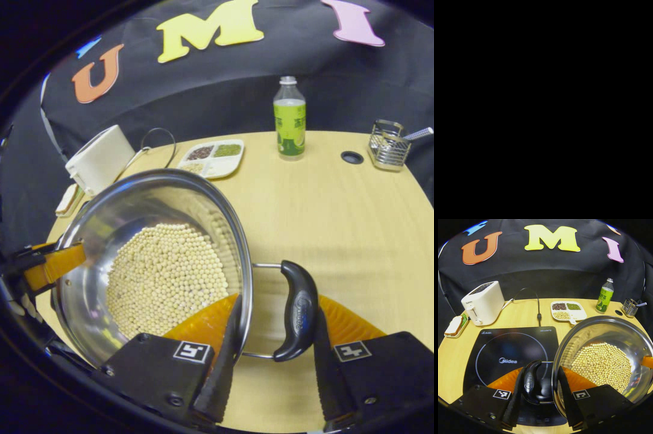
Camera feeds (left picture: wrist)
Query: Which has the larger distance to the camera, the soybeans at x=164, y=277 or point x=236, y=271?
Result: the soybeans at x=164, y=277
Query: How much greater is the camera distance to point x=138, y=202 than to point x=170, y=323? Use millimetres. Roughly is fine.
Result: 65 mm
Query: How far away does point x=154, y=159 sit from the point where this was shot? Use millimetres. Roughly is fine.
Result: 580 mm
